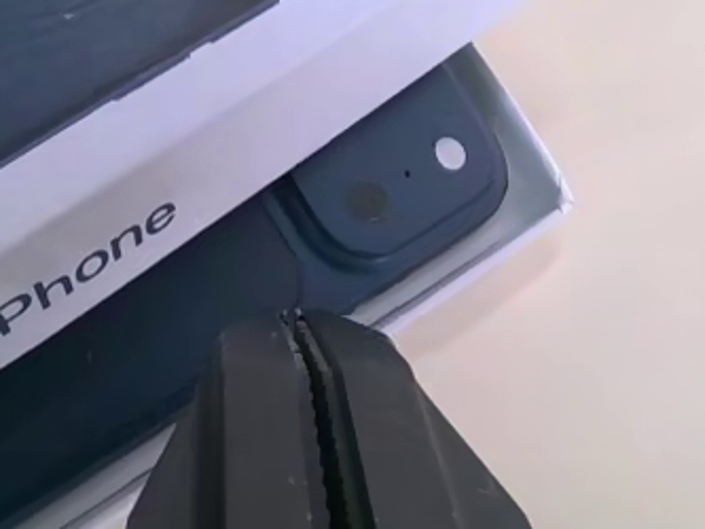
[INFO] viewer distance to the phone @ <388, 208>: 14.9 centimetres
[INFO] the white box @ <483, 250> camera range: 16.5 centimetres
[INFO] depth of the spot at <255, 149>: 10.7 centimetres
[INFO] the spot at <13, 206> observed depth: 8.2 centimetres
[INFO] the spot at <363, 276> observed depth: 14.8 centimetres
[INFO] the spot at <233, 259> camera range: 12.9 centimetres
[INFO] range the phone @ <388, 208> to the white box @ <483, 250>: 2.6 centimetres
